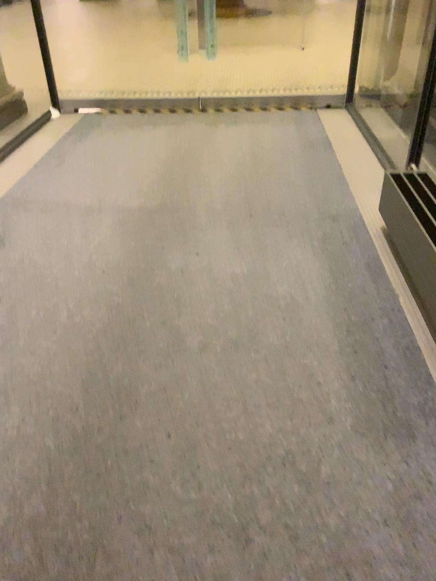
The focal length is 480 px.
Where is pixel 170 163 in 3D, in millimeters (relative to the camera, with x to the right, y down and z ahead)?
(-335, -868, 3453)

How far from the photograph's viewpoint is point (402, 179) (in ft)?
7.58

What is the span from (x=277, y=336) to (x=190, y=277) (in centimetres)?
55

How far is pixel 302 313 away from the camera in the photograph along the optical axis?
195 cm

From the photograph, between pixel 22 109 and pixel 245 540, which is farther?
pixel 22 109

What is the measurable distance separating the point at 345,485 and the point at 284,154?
2.69 meters

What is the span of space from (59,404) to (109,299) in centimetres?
59

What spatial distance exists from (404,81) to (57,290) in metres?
3.51

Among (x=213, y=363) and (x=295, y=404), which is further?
(x=213, y=363)

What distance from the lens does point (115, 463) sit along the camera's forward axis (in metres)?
1.39

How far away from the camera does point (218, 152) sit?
362 cm

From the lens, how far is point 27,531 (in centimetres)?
124

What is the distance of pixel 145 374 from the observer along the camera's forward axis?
169 centimetres

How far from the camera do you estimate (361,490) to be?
4.24 feet

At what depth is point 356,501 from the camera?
49.8 inches

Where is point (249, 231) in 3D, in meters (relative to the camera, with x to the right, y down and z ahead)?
(0.17, -0.28, 2.55)

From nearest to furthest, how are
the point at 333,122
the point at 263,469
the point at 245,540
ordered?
1. the point at 245,540
2. the point at 263,469
3. the point at 333,122

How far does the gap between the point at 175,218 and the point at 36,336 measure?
3.64 feet

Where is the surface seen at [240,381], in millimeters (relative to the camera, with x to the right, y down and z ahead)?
(81, 332, 1646)

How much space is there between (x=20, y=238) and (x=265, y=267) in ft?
4.42

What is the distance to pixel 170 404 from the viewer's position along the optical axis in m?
1.57

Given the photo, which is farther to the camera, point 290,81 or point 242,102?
point 290,81

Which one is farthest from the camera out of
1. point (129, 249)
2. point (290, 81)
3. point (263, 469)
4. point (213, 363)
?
point (290, 81)
